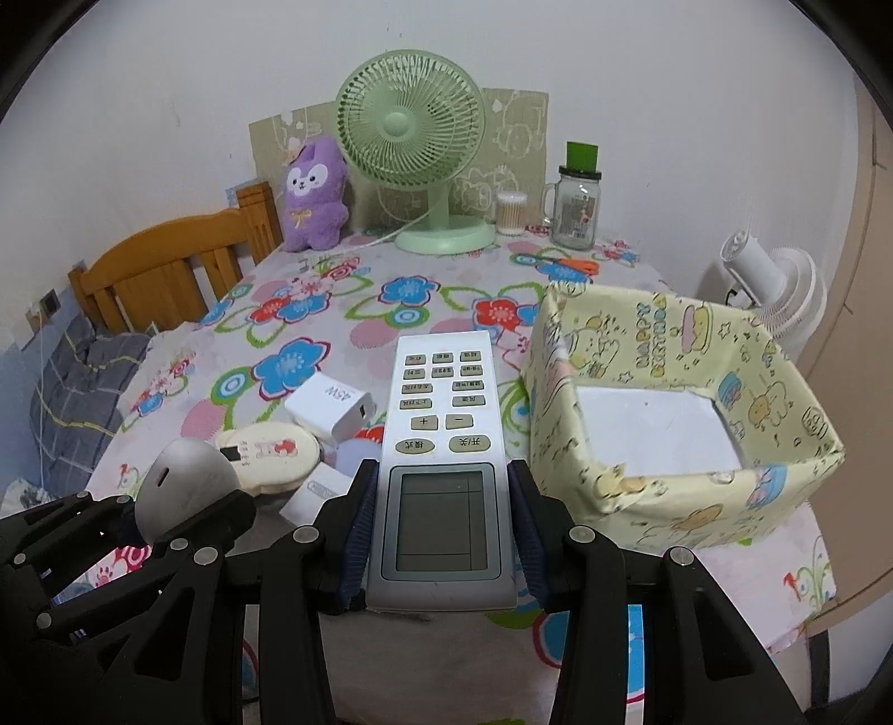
Input: Would turning the camera right reduce the error in centring the yellow cartoon-print box at pixel (593, 333)?
A. yes
B. no
Output: A. yes
Input: If this image were split down the middle into two tiles, which tile would lack the part of the yellow cartoon-print box at pixel (593, 333), right or left?
A. left
B. right
Output: A. left
